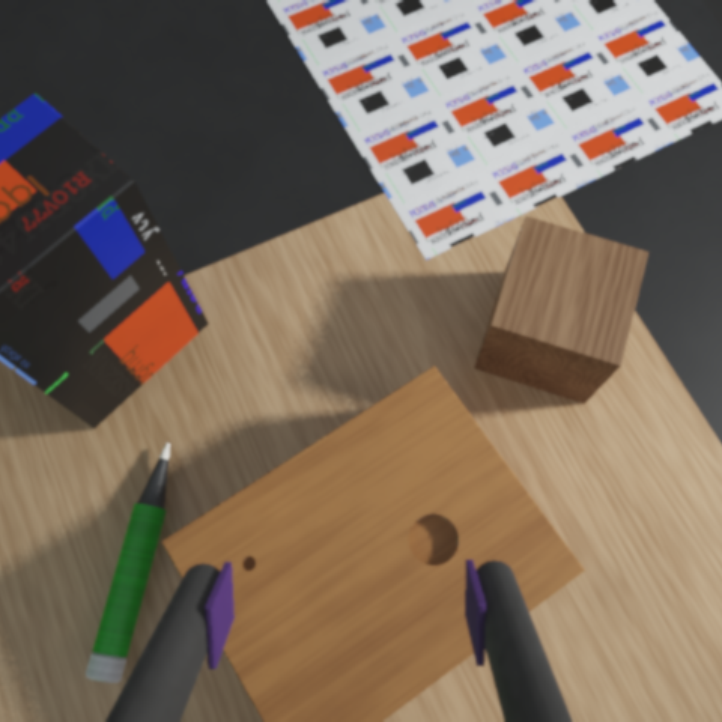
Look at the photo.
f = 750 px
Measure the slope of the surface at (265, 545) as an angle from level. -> 0 degrees
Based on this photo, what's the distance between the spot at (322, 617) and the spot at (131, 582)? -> 9.7 cm
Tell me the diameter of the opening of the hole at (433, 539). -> 2.0 cm
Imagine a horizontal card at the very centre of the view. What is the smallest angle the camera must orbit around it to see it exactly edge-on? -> 70 degrees
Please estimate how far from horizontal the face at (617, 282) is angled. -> 0 degrees
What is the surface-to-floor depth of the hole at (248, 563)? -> 0.4 cm
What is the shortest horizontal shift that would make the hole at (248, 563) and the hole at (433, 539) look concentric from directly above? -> 7.3 cm
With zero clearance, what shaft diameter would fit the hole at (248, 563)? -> 0.6 cm
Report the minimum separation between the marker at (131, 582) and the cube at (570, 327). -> 15.3 cm
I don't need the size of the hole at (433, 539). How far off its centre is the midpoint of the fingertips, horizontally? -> 3.9 cm
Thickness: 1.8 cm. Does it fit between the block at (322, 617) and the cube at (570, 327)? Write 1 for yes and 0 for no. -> 1
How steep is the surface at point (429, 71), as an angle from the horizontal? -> 0 degrees
